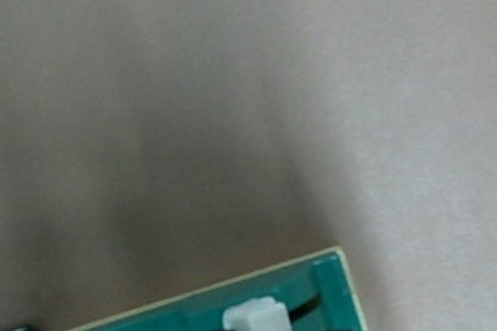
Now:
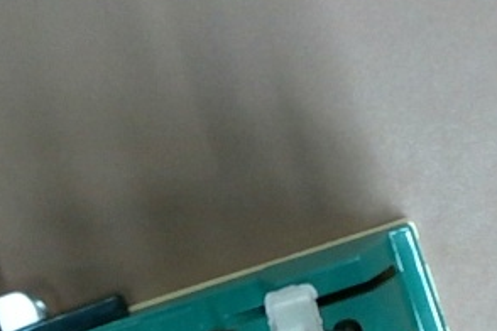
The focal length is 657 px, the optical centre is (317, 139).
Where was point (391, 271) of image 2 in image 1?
[313, 302]
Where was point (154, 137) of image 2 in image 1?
[76, 159]
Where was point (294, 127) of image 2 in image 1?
[224, 150]
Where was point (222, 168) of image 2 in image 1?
[147, 191]
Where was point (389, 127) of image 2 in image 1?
[322, 151]
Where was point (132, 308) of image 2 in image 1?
out of view
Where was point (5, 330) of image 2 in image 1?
out of view
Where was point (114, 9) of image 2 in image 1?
[38, 24]
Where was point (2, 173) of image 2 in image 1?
out of view
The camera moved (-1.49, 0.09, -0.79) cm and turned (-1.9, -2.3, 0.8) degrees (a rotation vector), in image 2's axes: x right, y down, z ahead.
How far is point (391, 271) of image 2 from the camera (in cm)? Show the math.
Match in image 1: (313, 302)
Lens distortion: small
Corrected for the turn = (313, 302) rotated by (1.9, 2.3, -0.8) degrees = (341, 279)
Parallax in x = 341 - 391 = -50 px
Pixels from centre = 341 - 317 = 24 px
Depth = (focal length * move right - pixels from centre * move ahead) / parallax = (657 * (-1.49) - 24 * (-0.79)) / (-50) = (-978.93 - (-18.96)) / (-50) = -959.97 / (-50) = 19.2 cm
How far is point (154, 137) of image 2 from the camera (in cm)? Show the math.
Match in image 1: (76, 159)
Lens distortion: small
Corrected for the turn = (76, 159) rotated by (1.9, 2.3, -0.8) degrees = (106, 140)
Parallax in x = 106 - 154 = -48 px
Pixels from centre = 106 - 317 = -211 px
Depth = (focal length * move right - pixels from centre * move ahead) / parallax = (657 * (-1.49) - (-211) * (-0.79)) / (-48) = (-978.93 - 166.69) / (-48) = -1145.62 / (-48) = 23.9 cm
